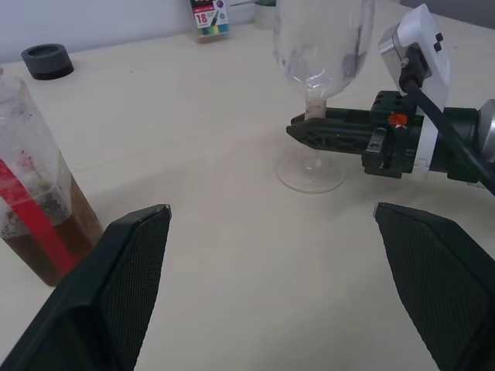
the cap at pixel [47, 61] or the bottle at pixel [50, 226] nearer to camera bottle
